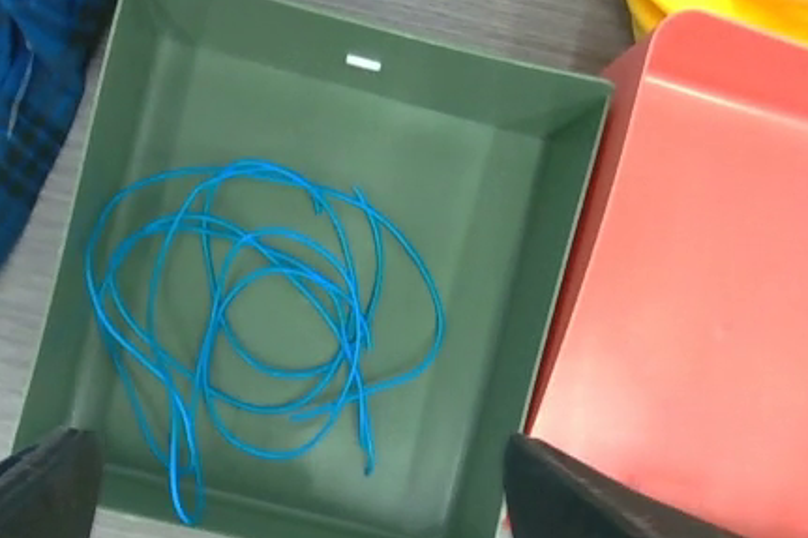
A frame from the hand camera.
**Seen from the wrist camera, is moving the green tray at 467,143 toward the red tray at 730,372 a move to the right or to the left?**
right

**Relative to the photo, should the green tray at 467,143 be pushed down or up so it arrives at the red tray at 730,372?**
down

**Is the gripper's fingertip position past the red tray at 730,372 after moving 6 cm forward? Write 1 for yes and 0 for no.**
0

